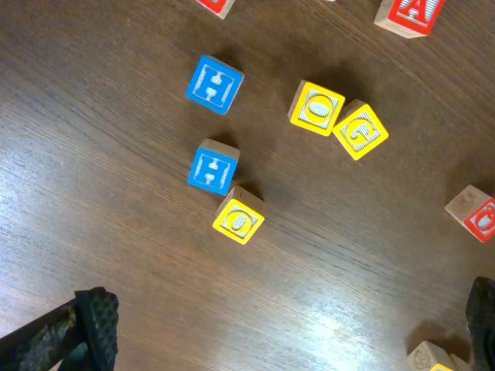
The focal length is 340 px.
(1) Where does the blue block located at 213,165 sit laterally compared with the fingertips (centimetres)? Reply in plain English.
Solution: The sideways correction needed to align the end effector with the blue block located at 213,165 is 4.9 centimetres left.
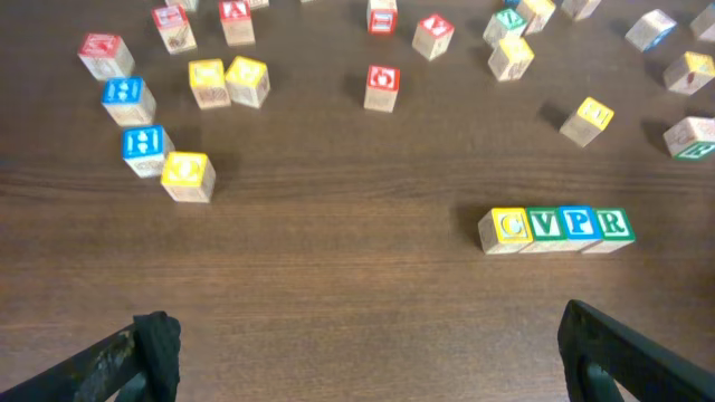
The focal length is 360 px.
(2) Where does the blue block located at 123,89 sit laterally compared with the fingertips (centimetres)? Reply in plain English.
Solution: The sideways correction needed to align the end effector with the blue block located at 123,89 is 20.8 centimetres left.
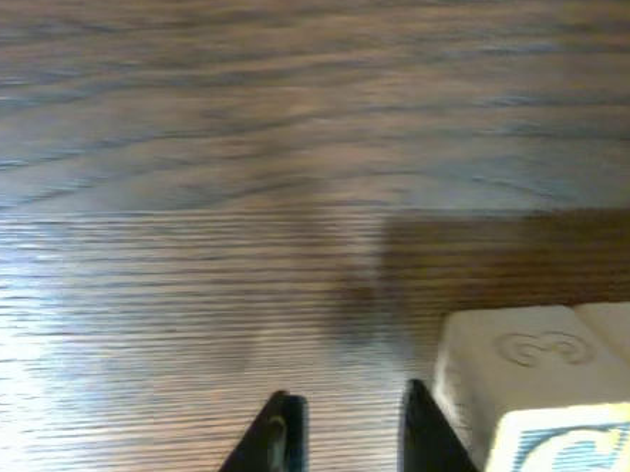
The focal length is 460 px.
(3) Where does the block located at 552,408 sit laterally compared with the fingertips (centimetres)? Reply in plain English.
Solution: The sideways correction needed to align the end effector with the block located at 552,408 is 3.9 centimetres right.
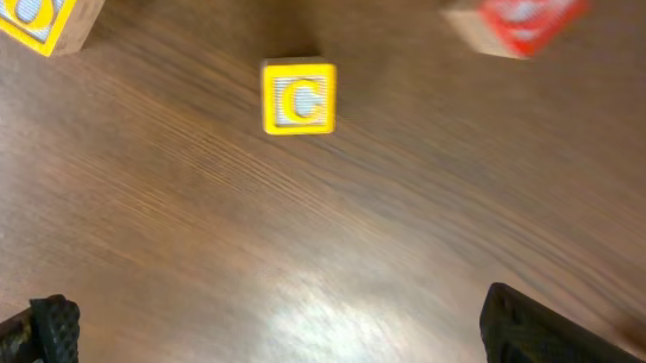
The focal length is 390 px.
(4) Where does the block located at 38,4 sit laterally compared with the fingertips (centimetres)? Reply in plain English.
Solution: The sideways correction needed to align the end effector with the block located at 38,4 is 9.0 centimetres left.
